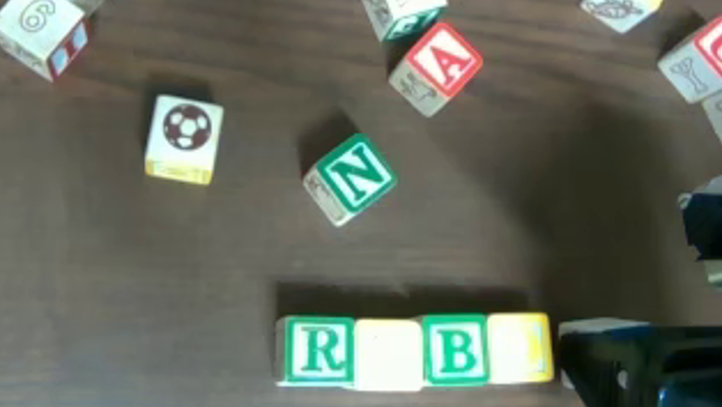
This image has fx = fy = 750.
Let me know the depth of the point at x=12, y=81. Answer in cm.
Approximately 33.6 centimetres

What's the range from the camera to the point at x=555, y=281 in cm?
Approximately 38.6 centimetres

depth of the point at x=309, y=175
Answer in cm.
Approximately 34.7 centimetres

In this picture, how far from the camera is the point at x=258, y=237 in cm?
Approximately 35.2 centimetres

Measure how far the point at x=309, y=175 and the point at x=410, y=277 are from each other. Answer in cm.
Approximately 7.1 centimetres

